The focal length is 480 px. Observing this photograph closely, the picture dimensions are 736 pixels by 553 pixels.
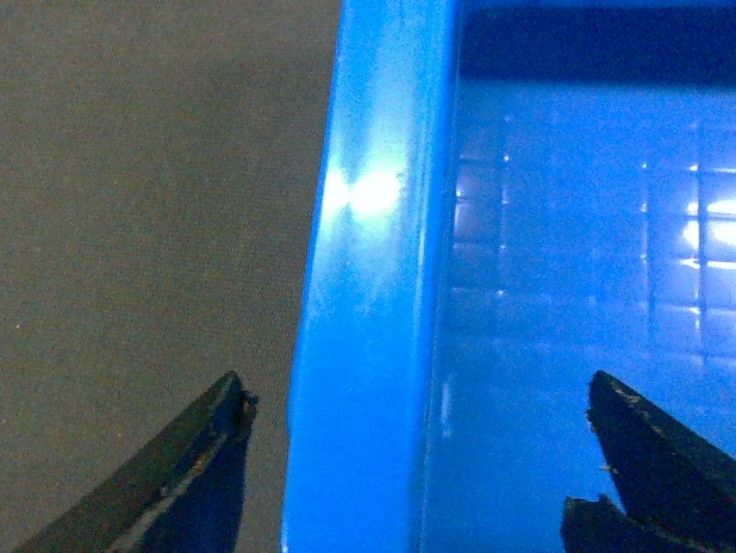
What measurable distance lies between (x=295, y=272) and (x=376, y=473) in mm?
168

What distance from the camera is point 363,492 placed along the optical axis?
0.071 m

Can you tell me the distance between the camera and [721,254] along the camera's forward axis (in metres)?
0.209

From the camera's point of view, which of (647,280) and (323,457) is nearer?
(323,457)

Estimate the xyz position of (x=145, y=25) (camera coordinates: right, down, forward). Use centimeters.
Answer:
(-13.0, -14.8, 28.4)

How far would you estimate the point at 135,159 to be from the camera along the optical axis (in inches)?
10.25

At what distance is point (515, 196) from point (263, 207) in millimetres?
123

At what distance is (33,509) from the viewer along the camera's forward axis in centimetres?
22.1

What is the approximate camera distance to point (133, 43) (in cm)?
28.2

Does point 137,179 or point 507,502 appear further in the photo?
point 137,179

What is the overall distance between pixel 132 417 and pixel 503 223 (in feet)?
0.644

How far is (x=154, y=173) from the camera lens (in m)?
0.256

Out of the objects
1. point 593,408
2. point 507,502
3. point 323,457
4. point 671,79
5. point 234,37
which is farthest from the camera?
point 234,37

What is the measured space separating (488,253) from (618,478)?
0.456 feet

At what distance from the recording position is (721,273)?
207 mm

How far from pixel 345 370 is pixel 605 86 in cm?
22.4

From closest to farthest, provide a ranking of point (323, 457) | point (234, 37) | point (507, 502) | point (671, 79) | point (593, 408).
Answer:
1. point (323, 457)
2. point (593, 408)
3. point (507, 502)
4. point (671, 79)
5. point (234, 37)

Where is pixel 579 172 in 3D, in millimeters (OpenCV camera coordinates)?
(99, -49, 224)

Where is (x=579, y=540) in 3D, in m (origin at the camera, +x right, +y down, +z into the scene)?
(0.039, 0.049, 0.086)

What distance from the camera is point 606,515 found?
0.080m

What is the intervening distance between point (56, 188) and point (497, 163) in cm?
23.3

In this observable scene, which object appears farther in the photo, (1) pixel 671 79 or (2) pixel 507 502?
(1) pixel 671 79

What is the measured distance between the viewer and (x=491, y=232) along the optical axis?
22.4 cm
